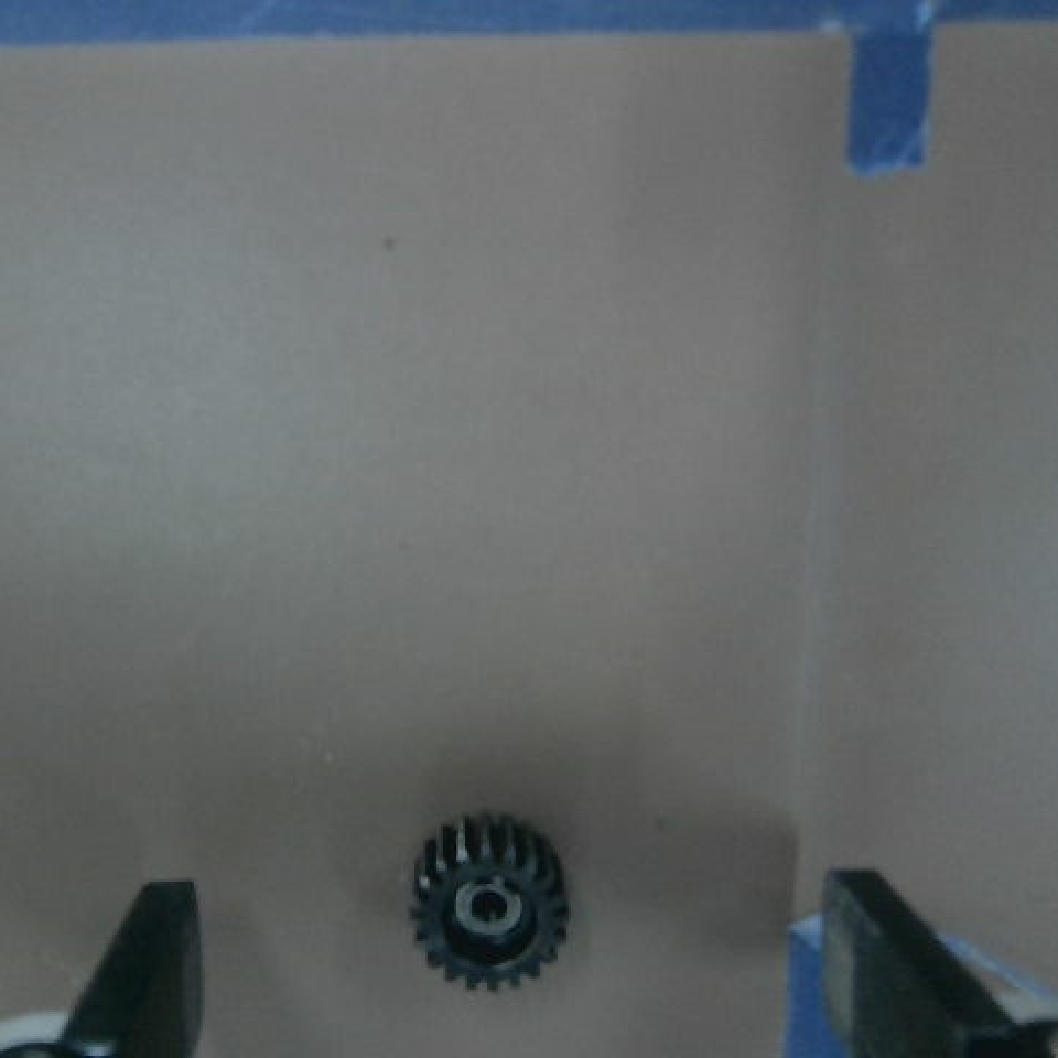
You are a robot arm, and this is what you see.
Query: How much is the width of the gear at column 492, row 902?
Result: about 21 mm
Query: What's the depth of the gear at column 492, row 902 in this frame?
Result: about 144 mm
